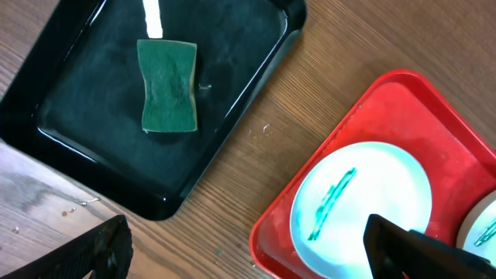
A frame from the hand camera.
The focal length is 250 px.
Of the two upright gridlines in a rule-of-thirds overlay, which one, right or left, is closer to the green sponge? -> left
Between saying the green sponge is on the photo's right and saying it is on the photo's left, which is the mistake, the second or the first? -> the first
Imagine arms parked at each side of the frame. Which arm, left or right, would need to stretch less to reach the tray at column 401, row 115? -> right
Suppose a camera move to centre the tray at column 401, row 115 is too large. Which side of centre will the tray at column 401, row 115 end up on, left or right? -> left
